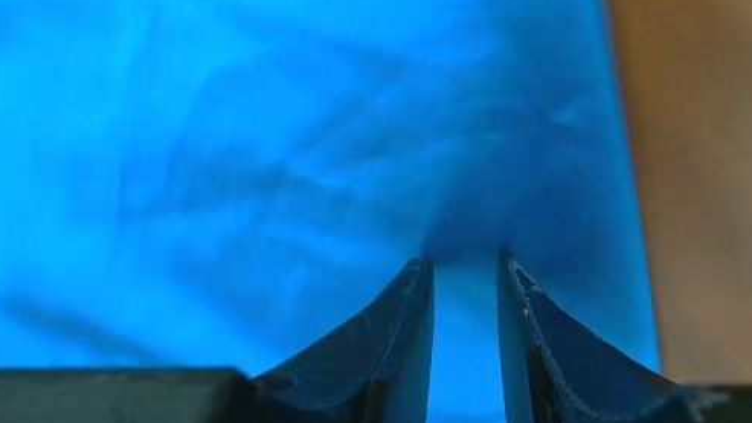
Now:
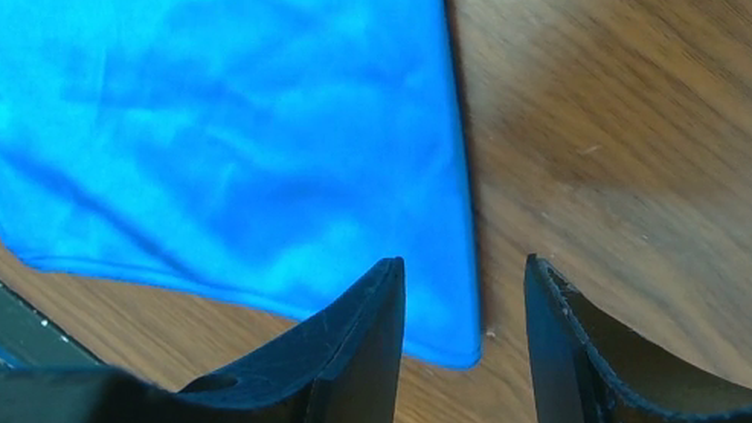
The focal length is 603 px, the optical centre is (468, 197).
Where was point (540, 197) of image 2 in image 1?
hidden
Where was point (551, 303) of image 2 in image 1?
on the gripper
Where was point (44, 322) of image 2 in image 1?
out of view
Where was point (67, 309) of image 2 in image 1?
out of view
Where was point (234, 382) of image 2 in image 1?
on the gripper
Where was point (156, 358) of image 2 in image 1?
out of view
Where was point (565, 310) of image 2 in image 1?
on the gripper
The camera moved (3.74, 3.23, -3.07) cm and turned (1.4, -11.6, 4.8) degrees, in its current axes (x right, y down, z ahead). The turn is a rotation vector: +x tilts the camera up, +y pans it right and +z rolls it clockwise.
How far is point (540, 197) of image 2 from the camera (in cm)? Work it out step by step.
In image 1: hidden, so can't triangulate
Estimated depth ≈ 17.8 cm
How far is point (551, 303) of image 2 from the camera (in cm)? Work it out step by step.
In image 1: it moves with the camera, so can't triangulate
Estimated depth ≈ 11.1 cm
